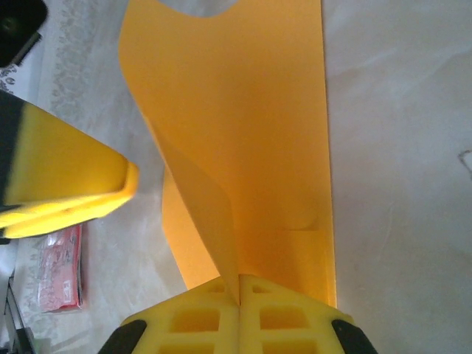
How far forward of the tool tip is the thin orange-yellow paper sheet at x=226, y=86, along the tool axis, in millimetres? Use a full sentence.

In the pointing direction, the distance still to close between the jaws and the thin orange-yellow paper sheet at x=226, y=86 is 64mm.

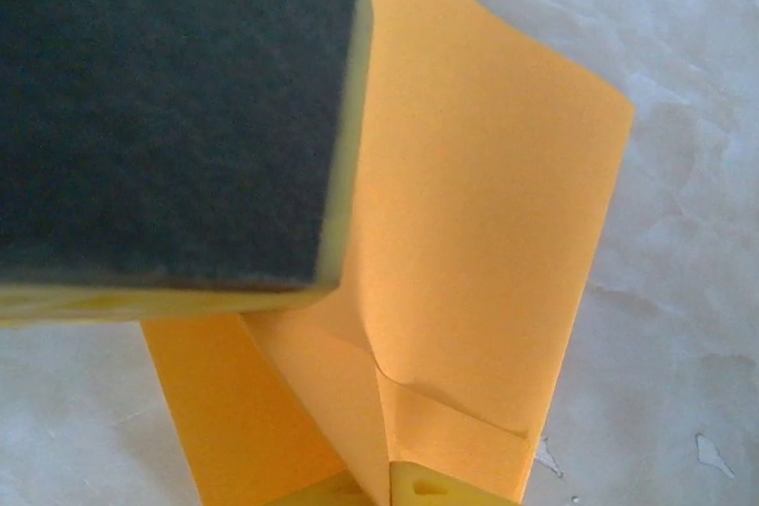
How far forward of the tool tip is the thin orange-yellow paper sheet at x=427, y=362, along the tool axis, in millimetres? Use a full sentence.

In the pointing direction, the distance still to close between the jaws and the thin orange-yellow paper sheet at x=427, y=362 is 30mm.

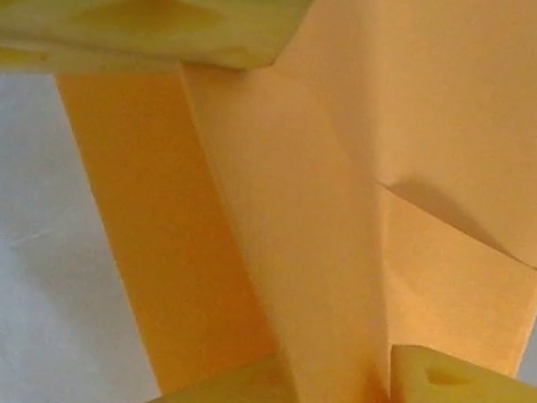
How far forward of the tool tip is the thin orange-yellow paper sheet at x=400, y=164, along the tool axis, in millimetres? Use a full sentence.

In the pointing direction, the distance still to close between the jaws and the thin orange-yellow paper sheet at x=400, y=164 is 30mm.

